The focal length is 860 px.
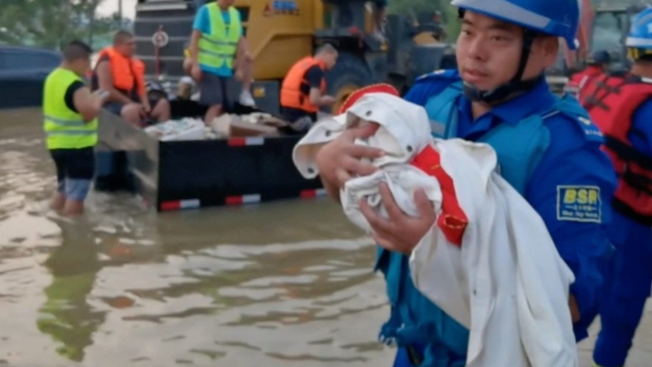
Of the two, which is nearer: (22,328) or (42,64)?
(22,328)

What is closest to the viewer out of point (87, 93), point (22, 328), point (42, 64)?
point (22, 328)

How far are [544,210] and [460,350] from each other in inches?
16.0

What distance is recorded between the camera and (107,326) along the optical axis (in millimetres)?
5217

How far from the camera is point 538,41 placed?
219 cm

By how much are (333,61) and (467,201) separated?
8.53m

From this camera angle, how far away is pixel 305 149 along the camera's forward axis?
2111 mm

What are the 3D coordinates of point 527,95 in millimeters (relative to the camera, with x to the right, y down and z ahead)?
(518, -227, 2196)

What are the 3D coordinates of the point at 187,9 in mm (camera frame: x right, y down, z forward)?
(-1965, -2468, 12069)

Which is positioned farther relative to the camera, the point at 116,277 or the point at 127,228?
the point at 127,228

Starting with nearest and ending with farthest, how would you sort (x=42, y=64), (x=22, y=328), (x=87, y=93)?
(x=22, y=328)
(x=87, y=93)
(x=42, y=64)

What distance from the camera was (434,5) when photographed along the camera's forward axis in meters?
48.9

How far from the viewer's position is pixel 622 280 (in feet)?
13.8

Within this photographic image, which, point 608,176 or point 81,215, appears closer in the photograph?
point 608,176

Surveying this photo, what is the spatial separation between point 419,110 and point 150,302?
4017 mm

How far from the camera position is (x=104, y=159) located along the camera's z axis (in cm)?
891

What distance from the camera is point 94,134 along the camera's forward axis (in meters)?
7.73

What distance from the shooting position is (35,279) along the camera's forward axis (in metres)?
6.12

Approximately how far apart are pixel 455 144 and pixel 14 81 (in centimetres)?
1578

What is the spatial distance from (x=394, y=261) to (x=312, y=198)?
257 inches

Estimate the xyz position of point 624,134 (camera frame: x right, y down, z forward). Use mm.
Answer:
(1414, -234, 4043)

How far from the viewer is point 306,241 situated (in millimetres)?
7268

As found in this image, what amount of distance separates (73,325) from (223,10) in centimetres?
545
